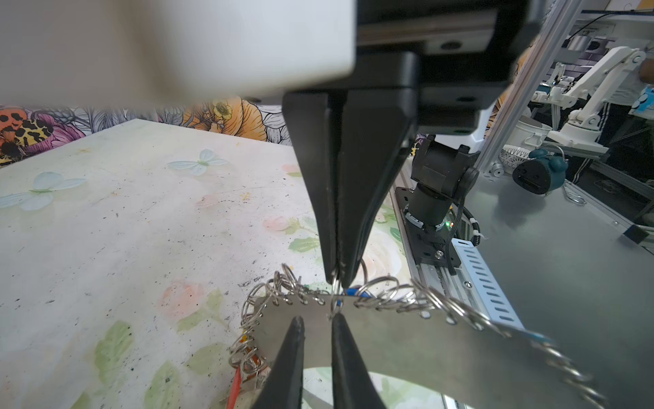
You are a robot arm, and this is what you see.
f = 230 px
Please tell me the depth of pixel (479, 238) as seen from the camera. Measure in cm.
Roughly 41.0 centimeters
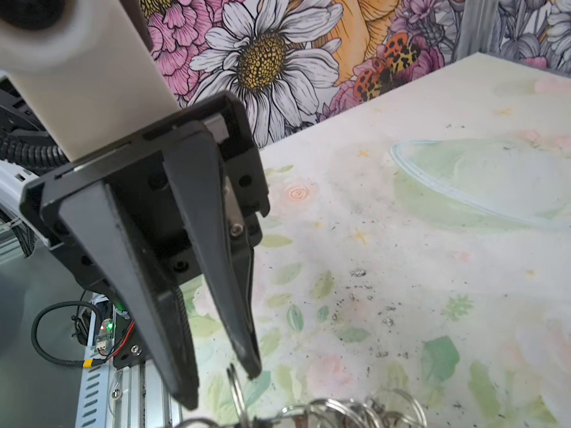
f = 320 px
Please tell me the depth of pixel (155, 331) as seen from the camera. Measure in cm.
Roughly 9.1 centimeters
